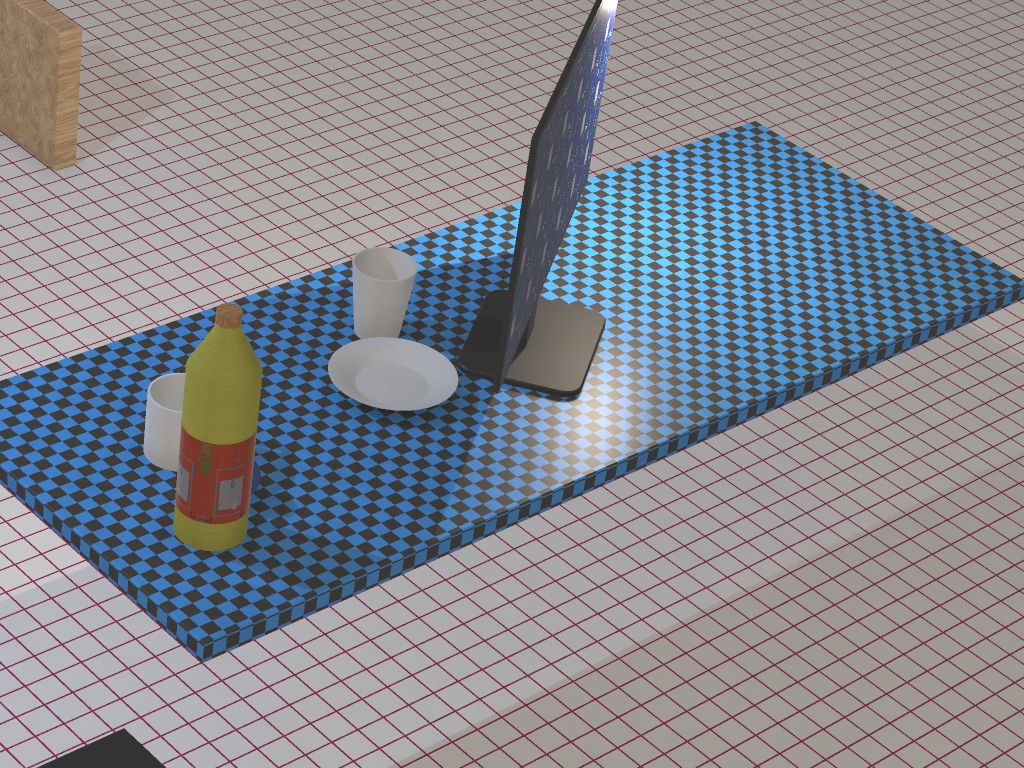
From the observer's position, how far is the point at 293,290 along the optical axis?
3.748m

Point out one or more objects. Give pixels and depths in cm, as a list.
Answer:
- cup (381, 291): 360.7 cm
- bottle (218, 436): 315.2 cm

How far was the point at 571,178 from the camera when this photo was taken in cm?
367.5

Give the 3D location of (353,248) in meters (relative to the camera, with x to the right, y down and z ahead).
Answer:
(-0.291, -0.249, 5.034)

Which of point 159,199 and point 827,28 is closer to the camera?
point 159,199

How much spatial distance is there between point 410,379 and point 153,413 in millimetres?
402

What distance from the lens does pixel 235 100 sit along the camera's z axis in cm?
544.6

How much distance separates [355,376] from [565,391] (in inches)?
10.91

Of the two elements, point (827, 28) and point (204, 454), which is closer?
point (204, 454)

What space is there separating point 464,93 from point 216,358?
2.562 metres

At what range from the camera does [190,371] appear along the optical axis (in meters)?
3.131

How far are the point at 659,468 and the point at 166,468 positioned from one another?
1.383 meters

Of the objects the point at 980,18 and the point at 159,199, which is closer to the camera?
the point at 159,199

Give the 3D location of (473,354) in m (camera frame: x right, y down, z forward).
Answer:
(-0.051, -0.039, 3.656)

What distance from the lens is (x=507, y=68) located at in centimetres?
571.9

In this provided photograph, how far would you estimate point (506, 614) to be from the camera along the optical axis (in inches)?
165.12

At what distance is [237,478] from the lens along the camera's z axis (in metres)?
3.197

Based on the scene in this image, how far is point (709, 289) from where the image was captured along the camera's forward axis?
3897 millimetres
